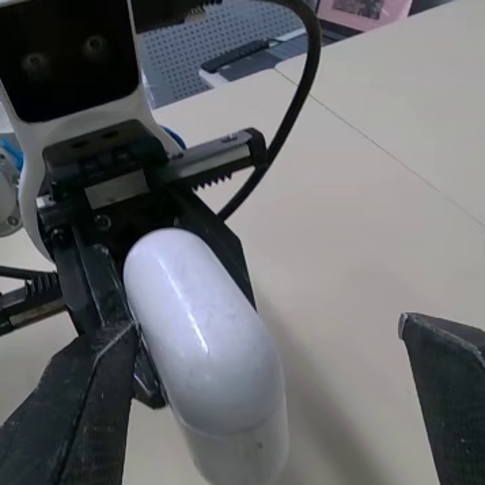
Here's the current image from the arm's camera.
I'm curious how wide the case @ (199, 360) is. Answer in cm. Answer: 2.1 centimetres
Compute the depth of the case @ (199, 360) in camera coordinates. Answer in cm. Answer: 8.9 centimetres
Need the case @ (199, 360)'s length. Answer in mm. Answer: 56 millimetres
